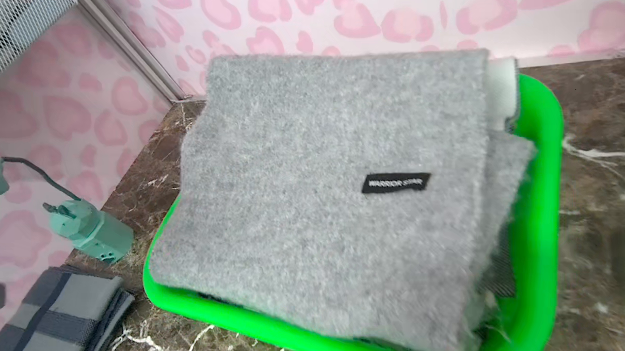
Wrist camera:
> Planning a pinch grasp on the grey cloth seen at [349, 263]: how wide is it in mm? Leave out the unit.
220
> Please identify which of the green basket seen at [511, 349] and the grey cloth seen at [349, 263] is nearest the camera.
green basket
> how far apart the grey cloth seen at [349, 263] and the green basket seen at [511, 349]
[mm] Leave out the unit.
111
